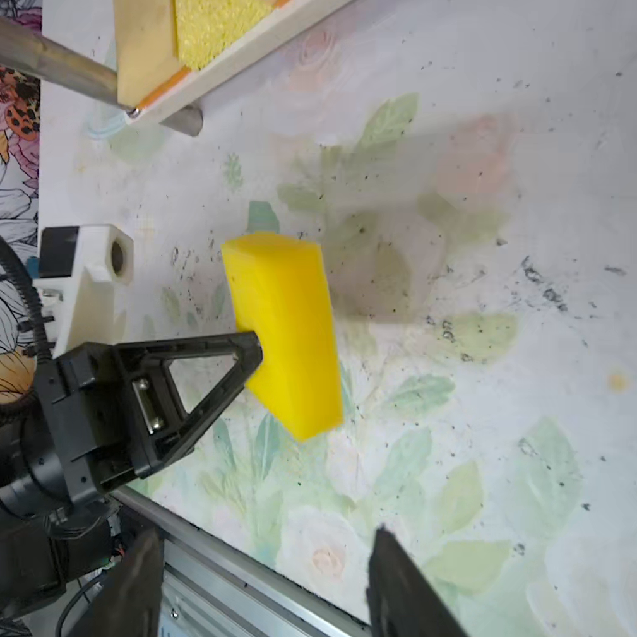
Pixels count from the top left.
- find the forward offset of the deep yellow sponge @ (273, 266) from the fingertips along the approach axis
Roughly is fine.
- 12 centimetres.
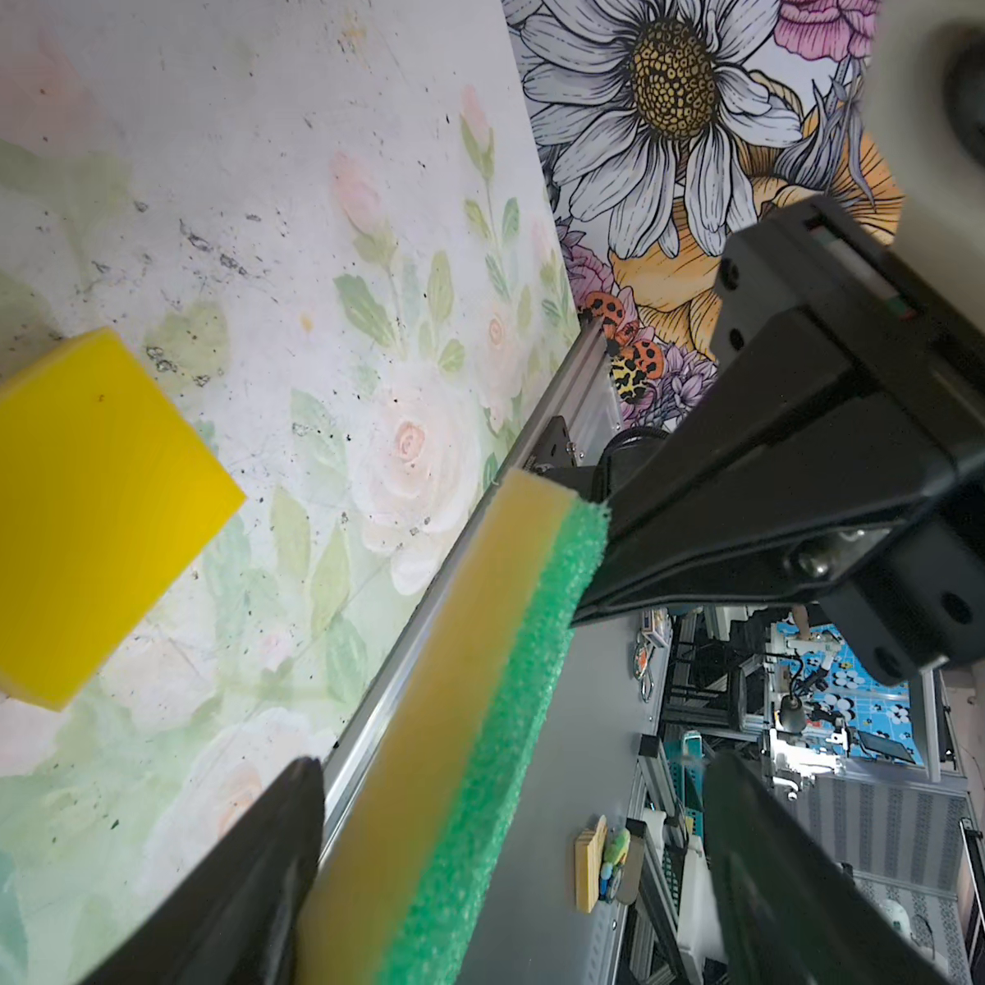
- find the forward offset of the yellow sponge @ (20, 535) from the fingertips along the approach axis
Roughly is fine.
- 7 centimetres.
